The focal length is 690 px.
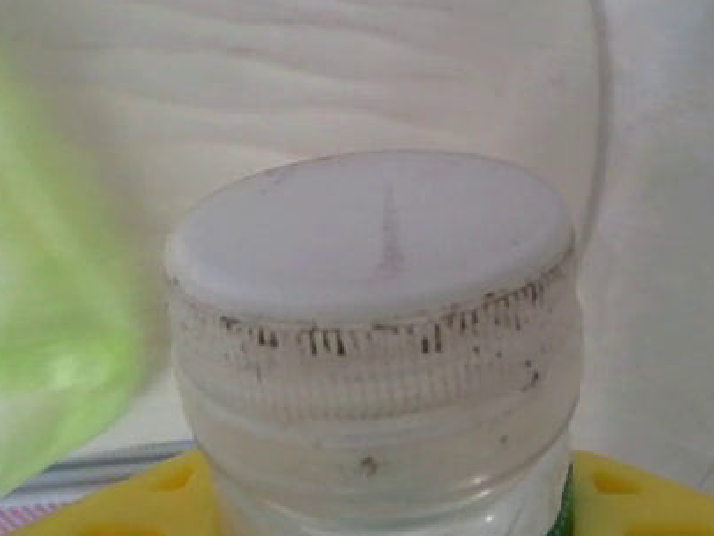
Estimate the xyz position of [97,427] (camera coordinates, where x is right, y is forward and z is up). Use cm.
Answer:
(-6.5, 18.0, -4.0)

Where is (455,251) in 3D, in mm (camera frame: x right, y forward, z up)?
(9, 64, 2)

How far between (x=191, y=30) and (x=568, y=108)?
4.30 inches

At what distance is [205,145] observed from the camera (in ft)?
0.507

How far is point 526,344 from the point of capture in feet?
0.203

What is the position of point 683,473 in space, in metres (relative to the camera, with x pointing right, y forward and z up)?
(0.086, 0.180, -0.054)

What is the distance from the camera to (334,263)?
6.5 centimetres

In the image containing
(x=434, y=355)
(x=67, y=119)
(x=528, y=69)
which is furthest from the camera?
(x=528, y=69)

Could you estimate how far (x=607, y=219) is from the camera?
0.677 ft

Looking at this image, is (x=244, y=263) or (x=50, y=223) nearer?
(x=244, y=263)

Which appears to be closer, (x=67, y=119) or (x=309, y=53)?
(x=67, y=119)

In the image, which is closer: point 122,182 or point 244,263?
point 244,263

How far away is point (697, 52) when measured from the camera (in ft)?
0.566

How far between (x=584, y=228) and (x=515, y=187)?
5.75 inches

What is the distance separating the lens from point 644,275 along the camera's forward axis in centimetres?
19.2

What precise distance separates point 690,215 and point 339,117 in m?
0.095

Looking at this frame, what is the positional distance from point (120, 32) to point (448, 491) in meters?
0.122

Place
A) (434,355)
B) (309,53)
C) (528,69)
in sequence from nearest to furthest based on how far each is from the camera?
(434,355), (309,53), (528,69)

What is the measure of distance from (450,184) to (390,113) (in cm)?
10.0

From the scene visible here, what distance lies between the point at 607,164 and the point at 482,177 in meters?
0.140

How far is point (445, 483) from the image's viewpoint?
0.204 ft

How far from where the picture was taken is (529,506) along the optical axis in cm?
6.6

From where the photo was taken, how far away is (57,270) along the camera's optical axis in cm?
14.6
